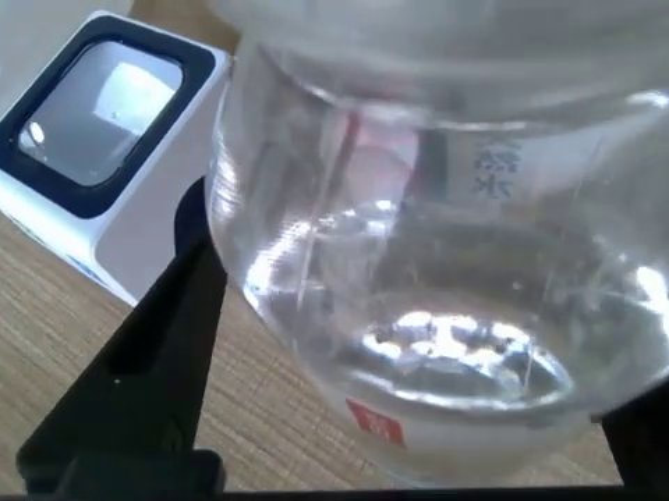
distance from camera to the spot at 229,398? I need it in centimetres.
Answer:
about 18.9 cm
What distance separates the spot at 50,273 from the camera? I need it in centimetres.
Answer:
about 22.5 cm
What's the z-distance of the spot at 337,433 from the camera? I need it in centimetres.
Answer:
about 17.7 cm
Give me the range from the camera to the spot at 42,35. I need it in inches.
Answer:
about 11.0 in
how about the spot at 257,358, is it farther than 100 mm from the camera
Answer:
yes
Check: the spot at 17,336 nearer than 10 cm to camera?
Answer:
no
